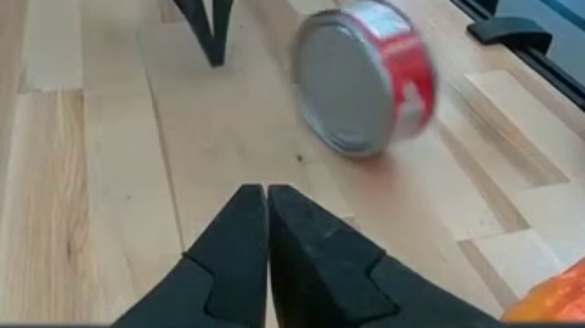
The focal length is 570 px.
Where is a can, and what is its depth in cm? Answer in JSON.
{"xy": [364, 70], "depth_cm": 29.3}
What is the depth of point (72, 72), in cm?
39.9
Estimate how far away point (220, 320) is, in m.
0.058
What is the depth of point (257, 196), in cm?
9.9
